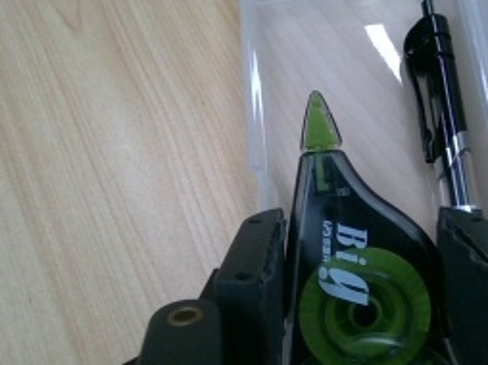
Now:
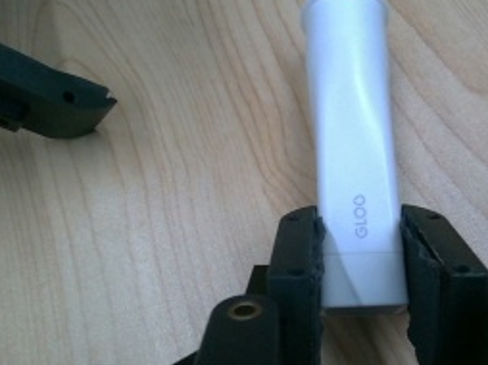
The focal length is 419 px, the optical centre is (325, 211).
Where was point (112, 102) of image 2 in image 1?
moved
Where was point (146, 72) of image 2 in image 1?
out of view
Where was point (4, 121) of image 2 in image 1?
moved
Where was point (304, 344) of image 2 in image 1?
on the gripper
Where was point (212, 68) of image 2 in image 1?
out of view
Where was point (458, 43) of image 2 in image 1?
out of view
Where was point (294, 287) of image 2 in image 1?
on the gripper
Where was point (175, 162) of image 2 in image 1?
out of view
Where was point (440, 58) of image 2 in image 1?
out of view
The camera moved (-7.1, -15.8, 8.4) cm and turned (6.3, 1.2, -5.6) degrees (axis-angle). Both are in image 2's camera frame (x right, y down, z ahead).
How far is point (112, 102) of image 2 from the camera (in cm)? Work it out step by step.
Match in image 1: it moved, so can't triangulate
Depth ~ 11.5 cm
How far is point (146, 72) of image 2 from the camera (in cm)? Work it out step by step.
Match in image 1: out of view, so can't triangulate
Depth ~ 13.7 cm
